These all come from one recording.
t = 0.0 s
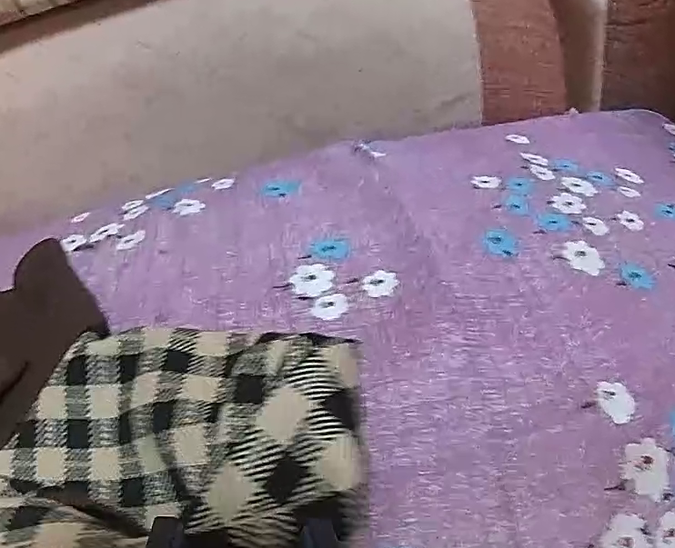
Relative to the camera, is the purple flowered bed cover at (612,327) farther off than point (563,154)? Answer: nope
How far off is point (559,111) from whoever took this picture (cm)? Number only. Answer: 49.2
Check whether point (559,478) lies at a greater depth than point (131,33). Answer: nope
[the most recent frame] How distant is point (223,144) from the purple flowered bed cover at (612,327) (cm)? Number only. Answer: 31.8
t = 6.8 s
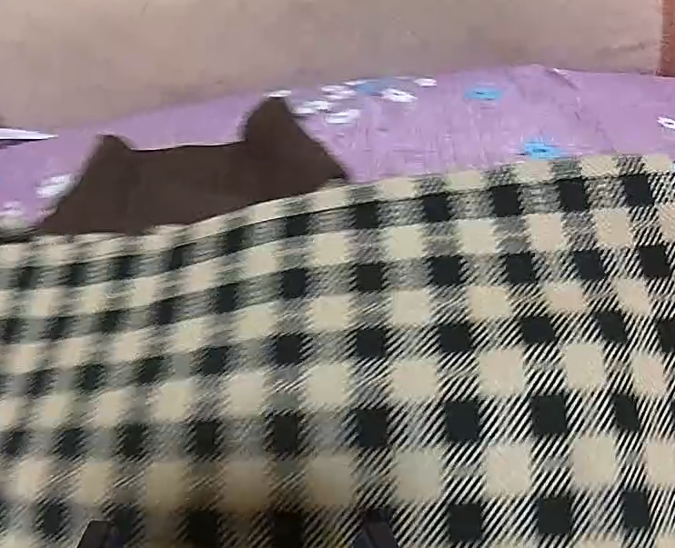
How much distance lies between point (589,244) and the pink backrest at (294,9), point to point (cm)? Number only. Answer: 34.4
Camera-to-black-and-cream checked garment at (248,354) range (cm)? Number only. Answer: 18.5
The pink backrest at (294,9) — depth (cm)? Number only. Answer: 43.6
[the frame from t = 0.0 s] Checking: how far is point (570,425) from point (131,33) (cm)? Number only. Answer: 40.1
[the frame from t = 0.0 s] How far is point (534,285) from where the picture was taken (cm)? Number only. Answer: 28.3
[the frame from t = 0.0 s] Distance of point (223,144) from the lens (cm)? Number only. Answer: 44.0
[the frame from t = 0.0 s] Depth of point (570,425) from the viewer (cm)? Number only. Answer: 21.4
